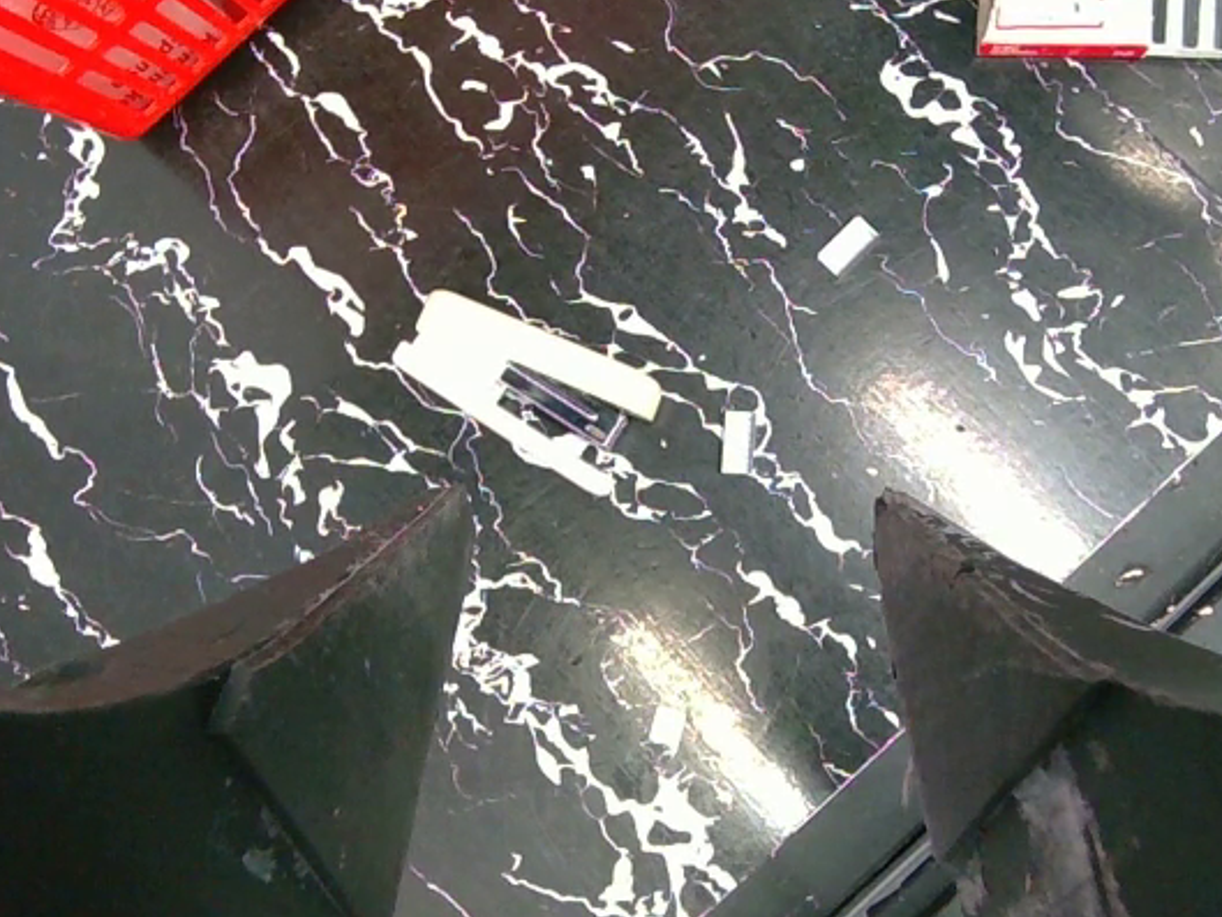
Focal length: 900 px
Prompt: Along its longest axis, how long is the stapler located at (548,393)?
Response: 9.2 centimeters

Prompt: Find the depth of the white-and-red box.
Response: 36.6 centimeters

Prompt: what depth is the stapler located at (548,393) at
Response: 37.0 centimeters

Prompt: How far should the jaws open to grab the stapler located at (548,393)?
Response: 4.4 centimeters

